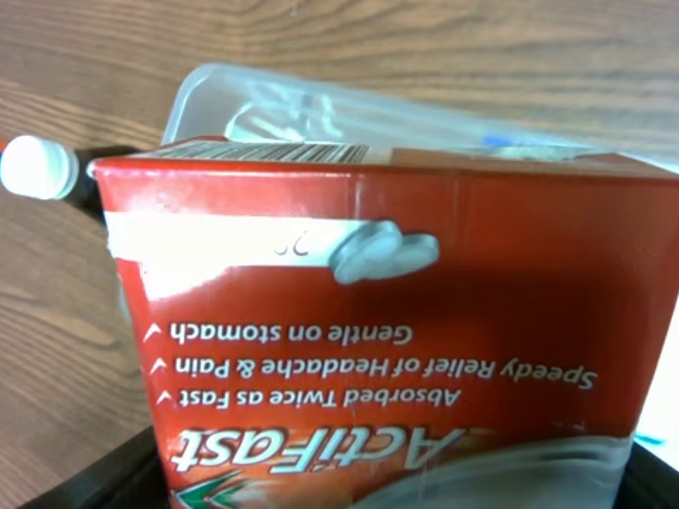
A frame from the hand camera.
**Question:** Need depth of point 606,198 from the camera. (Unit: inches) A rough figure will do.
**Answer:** 2 inches

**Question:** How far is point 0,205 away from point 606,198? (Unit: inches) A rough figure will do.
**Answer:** 20 inches

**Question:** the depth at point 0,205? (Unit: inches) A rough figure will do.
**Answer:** 17 inches

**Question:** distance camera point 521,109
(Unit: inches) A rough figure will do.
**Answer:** 10 inches

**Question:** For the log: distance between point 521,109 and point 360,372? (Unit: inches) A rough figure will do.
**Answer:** 10 inches

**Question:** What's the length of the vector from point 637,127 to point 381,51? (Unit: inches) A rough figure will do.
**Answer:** 6 inches

